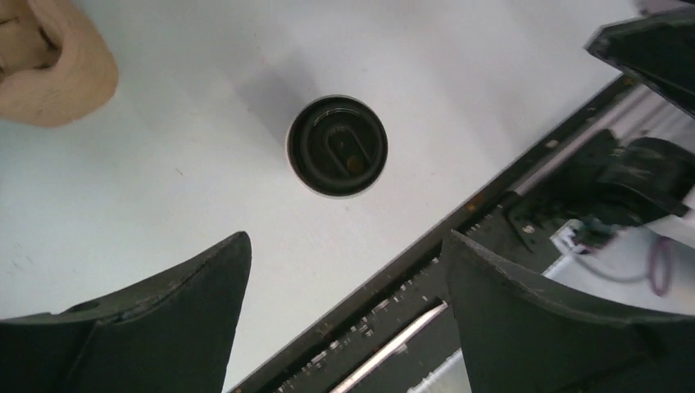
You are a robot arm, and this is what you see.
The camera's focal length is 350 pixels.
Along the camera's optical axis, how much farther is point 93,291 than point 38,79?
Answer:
4.7 inches
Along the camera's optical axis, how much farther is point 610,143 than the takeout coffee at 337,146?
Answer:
7.4 inches
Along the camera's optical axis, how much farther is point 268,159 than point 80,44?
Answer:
5.4 inches
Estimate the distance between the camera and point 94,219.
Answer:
14.9 inches
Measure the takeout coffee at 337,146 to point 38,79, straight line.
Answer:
9.0 inches
